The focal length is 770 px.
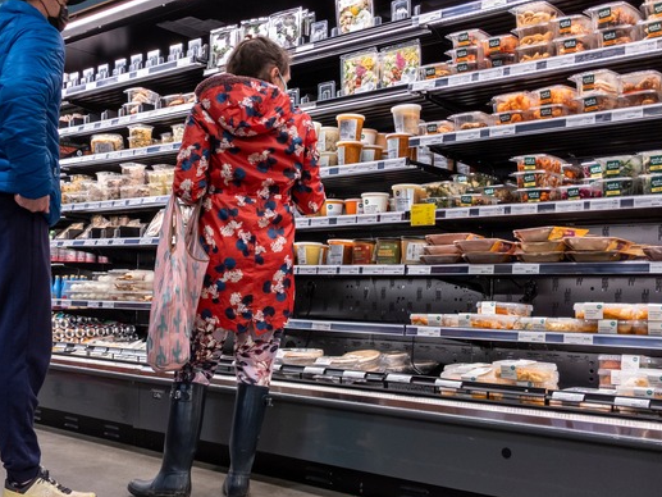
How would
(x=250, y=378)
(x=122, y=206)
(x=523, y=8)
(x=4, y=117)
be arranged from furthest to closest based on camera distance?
(x=122, y=206)
(x=523, y=8)
(x=250, y=378)
(x=4, y=117)

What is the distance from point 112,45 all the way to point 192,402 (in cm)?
391

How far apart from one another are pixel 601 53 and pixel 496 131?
528 mm

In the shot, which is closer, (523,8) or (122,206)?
(523,8)

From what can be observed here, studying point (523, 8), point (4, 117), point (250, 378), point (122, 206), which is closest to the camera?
point (4, 117)

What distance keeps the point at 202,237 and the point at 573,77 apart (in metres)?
1.75

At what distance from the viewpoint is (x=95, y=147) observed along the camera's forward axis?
555cm

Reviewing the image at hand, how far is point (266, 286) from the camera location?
9.15ft

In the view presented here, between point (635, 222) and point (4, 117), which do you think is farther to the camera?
point (635, 222)

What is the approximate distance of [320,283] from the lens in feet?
15.4

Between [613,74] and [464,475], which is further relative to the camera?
[613,74]

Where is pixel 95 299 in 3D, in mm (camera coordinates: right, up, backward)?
(-1601, -344, -5161)

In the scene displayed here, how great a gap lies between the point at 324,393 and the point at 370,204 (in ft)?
3.96

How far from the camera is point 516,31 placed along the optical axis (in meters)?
3.51

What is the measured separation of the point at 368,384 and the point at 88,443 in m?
1.61

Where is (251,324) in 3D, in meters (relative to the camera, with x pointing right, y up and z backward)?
(-0.29, -0.28, -2.79)

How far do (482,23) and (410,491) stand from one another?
90.4 inches

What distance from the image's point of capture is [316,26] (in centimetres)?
430

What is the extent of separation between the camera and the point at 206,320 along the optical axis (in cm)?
281

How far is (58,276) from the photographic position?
633cm

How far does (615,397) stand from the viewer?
8.61 feet

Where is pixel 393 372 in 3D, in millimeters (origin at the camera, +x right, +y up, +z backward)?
(289, -571, -3545)

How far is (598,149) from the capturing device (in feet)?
12.4
